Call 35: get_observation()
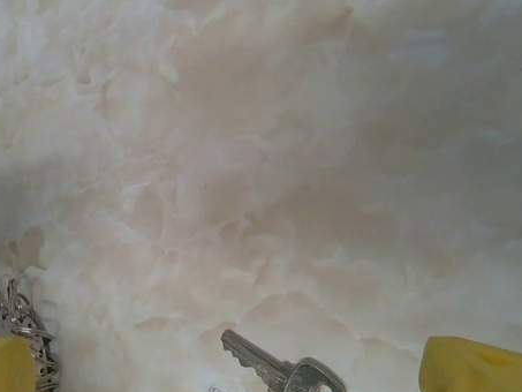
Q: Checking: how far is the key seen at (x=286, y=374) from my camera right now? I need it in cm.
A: 17 centimeters
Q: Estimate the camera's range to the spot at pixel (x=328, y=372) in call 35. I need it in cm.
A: 16 centimeters
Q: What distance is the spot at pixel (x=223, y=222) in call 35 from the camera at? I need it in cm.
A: 19 centimeters
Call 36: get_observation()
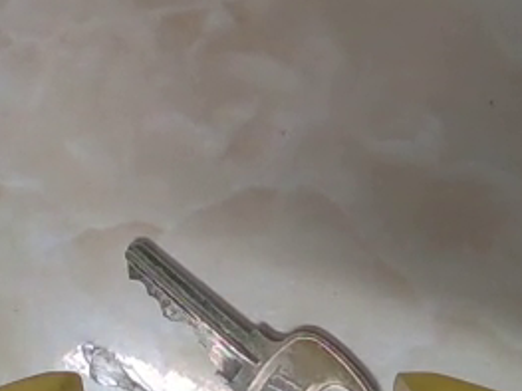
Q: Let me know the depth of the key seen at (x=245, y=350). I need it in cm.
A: 14 centimeters
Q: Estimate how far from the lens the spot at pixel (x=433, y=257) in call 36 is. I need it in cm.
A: 13 centimeters
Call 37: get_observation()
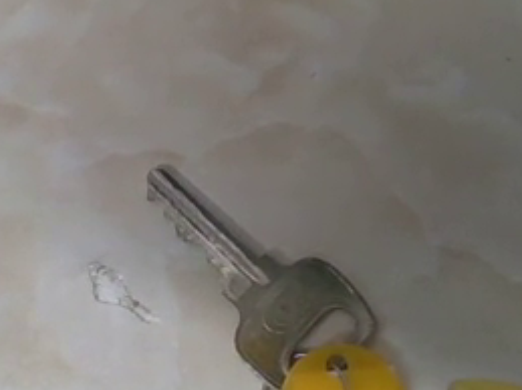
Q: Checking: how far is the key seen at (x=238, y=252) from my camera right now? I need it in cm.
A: 16 centimeters
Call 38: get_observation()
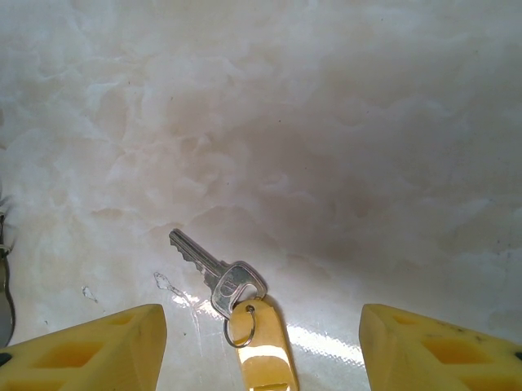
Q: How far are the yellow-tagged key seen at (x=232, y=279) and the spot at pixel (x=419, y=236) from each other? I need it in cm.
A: 8 centimeters
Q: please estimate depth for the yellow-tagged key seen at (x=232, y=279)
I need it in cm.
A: 14 centimeters
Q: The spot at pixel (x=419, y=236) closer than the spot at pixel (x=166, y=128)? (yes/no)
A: Yes
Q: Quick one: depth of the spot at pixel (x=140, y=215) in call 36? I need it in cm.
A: 15 centimeters
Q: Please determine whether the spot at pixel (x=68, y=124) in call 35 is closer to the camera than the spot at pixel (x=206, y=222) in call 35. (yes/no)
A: No
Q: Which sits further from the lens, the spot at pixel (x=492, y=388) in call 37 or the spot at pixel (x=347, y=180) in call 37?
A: The spot at pixel (x=347, y=180) in call 37
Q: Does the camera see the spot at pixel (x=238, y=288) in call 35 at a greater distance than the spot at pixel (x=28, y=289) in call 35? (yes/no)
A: No
